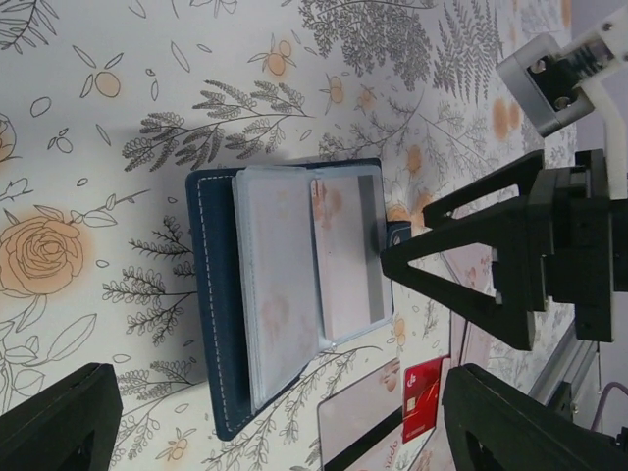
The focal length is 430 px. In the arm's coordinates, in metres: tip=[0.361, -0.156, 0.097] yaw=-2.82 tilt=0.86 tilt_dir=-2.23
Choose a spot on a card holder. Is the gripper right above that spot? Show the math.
Card holder: at (208, 183)
Going straight down, the gripper lands at: (121, 327)
Gap right in the picture ≈ 0.020 m
Gap up in the picture ≈ 0.052 m
Picture right, in the arm's axes = (cos(yaw), sin(yaw)) = (cos(-2.82), sin(-2.82)) = (-0.949, -0.316)
Picture up, in the arm's axes = (-sin(yaw), cos(yaw)) = (0.316, -0.949)
Move = gap right × picture right + gap up × picture up = 0.020 × (-0.949, -0.316) + 0.052 × (0.316, -0.949) = (-0.003, -0.056) m
New position = tip + move = (0.361, -0.156) + (-0.003, -0.056) = (0.358, -0.212) m
Distance to move = √((-0.003)² + (-0.056)²) = 0.056 m
Lined up (within 0.02 m)? 0.056 ≥ 0.02, so no
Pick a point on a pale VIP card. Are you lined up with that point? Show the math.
Pale VIP card: at (352, 294)
Going straight down, the gripper lands at: (121, 327)
Gap right in the picture ≈ 0.125 m
Gap up in the picture ≈ 0.001 m
Picture right, in the arm's axes = (cos(yaw), sin(yaw)) = (cos(-2.82), sin(-2.82)) = (-0.949, -0.316)
Picture up, in the arm's axes = (-sin(yaw), cos(yaw)) = (0.316, -0.949)
Move = gap right × picture right + gap up × picture up = 0.125 × (-0.949, -0.316) + 0.001 × (0.316, -0.949) = (-0.118, -0.040) m
New position = tip + move = (0.361, -0.156) + (-0.118, -0.040) = (0.243, -0.196) m
Distance to move = √((-0.118)² + (-0.040)²) = 0.125 m
Lined up (within 0.02 m)? 0.125 ≥ 0.02, so no
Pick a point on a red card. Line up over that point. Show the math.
Red card: at (422, 377)
Going straight down, the gripper lands at: (121, 327)
Gap right in the picture ≈ 0.230 m
Gap up in the picture ≈ -0.073 m
Picture right, in the arm's axes = (cos(yaw), sin(yaw)) = (cos(-2.82), sin(-2.82)) = (-0.949, -0.316)
Picture up, in the arm's axes = (-sin(yaw), cos(yaw)) = (0.316, -0.949)
Move = gap right × picture right + gap up × picture up = 0.230 × (-0.949, -0.316) + (-0.073) × (0.316, -0.949) = (-0.241, -0.003) m
New position = tip + move = (0.361, -0.156) + (-0.241, -0.003) = (0.120, -0.159) m
Distance to move = √((-0.241)² + (-0.003)²) = 0.241 m
Lined up already (within 0.02 m)? 0.241 ≥ 0.02, so no
